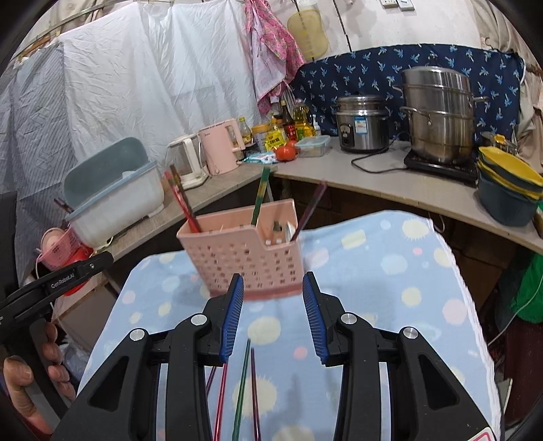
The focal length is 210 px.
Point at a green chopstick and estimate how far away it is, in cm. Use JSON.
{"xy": [247, 348], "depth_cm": 27.8}
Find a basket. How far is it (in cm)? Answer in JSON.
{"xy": [230, 245], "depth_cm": 29.9}
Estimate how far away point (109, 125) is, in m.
0.631
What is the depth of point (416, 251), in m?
0.319
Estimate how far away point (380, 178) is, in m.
0.598
